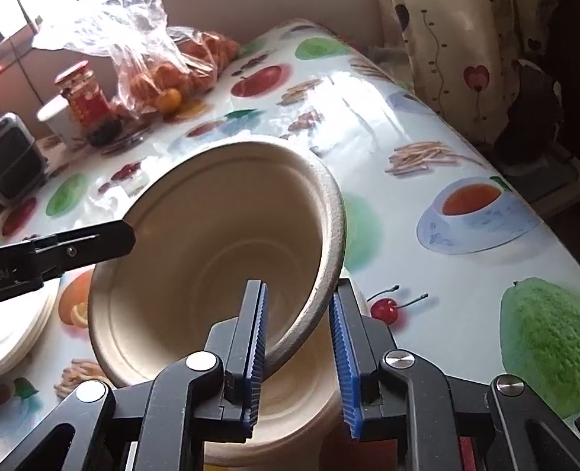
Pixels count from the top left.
* **depth reading for the bowl at (x=205, y=267):** 7.9 inches
* **line length the small black appliance at (x=6, y=160) to the bowl at (x=205, y=267):** 20.2 inches
* **the small black appliance at (x=6, y=160) depth from viewpoint:** 18.1 inches
* **Euclidean pixel (x=413, y=137)–pixel (x=236, y=324):** 10.6 inches
